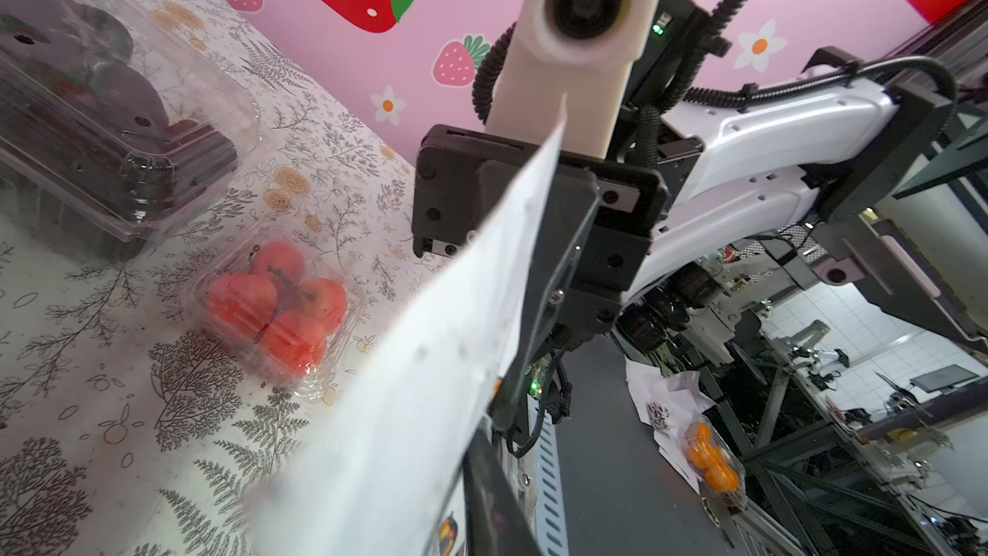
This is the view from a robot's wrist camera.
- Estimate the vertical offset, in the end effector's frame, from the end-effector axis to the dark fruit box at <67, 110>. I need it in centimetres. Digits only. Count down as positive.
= -5.0
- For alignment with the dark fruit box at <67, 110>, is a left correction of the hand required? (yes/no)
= Yes.
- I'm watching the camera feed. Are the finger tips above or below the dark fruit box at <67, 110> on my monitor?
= Below.
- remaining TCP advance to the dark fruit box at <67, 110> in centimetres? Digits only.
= 12.9
